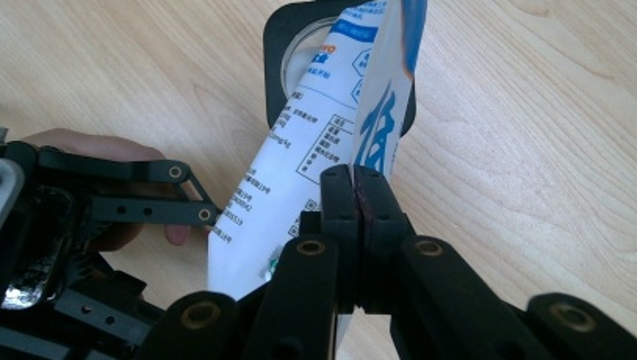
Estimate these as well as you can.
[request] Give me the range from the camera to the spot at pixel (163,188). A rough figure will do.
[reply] 16 cm
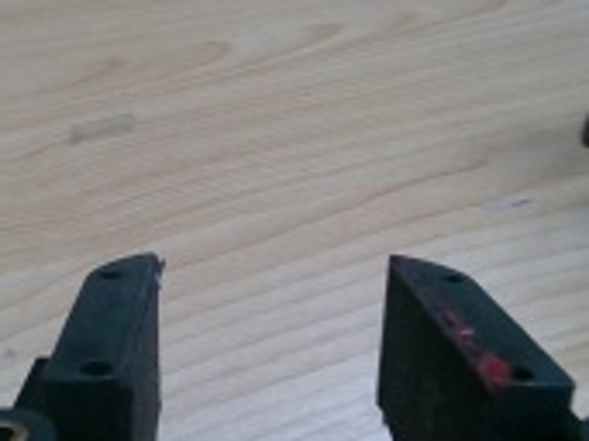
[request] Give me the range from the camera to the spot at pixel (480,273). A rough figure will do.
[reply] 21 cm
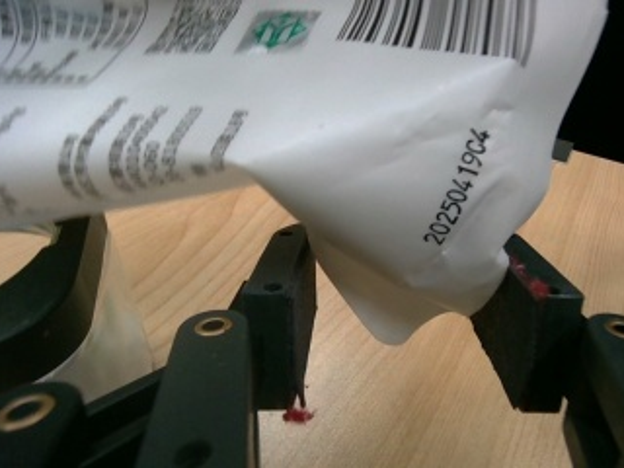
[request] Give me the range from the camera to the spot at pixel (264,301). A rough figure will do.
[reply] 8 cm
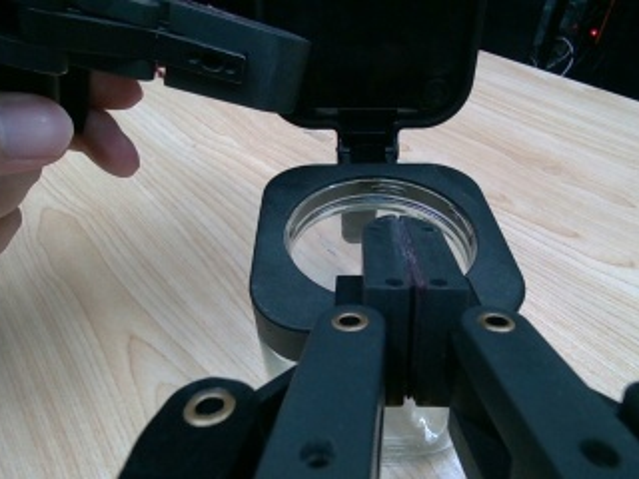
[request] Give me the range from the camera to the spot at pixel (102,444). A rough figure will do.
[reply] 17 cm
